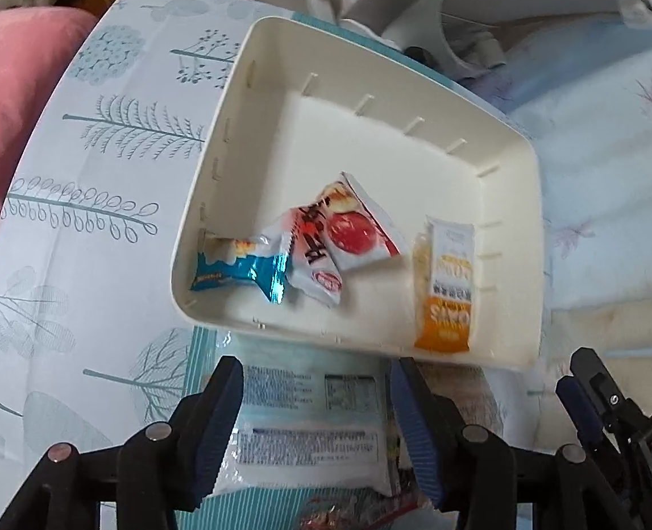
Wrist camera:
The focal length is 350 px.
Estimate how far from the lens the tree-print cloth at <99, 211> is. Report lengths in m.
0.245 m.
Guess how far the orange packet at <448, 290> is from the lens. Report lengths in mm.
293 mm.
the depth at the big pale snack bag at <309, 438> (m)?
0.232 m.
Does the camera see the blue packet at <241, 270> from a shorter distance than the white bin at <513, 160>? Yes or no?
Yes.
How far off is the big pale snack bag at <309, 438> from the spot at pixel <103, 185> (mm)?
263 mm.
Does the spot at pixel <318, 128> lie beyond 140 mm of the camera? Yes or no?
Yes.
